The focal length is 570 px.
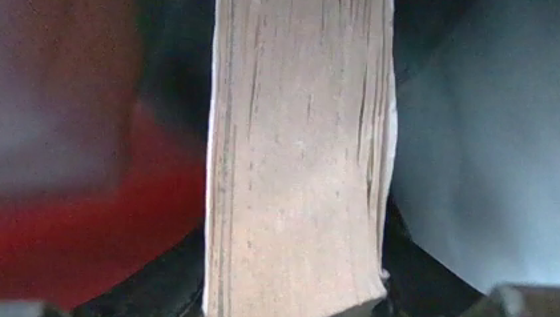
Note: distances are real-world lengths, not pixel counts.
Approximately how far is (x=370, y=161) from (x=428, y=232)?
6.38 inches

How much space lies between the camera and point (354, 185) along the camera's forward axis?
8.5 cm

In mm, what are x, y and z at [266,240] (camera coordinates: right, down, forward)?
(-2, 12, 82)

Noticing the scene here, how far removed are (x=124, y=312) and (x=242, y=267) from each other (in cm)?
1.7

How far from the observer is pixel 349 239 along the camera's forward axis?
8.4cm

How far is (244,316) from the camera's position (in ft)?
0.263

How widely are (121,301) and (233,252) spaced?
0.057 feet

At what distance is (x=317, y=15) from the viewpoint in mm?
88

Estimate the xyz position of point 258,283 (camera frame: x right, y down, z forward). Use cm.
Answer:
(-0.3, 1.7, 8.1)

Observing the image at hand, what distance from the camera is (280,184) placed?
8.3 cm

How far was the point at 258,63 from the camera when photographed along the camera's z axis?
0.086m

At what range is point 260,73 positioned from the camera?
8.5 centimetres

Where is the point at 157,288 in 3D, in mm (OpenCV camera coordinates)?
(-19, 20, 88)

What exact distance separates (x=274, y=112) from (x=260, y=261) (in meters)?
0.022

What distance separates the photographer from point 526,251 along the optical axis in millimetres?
188

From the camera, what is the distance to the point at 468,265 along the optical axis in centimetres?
21.9
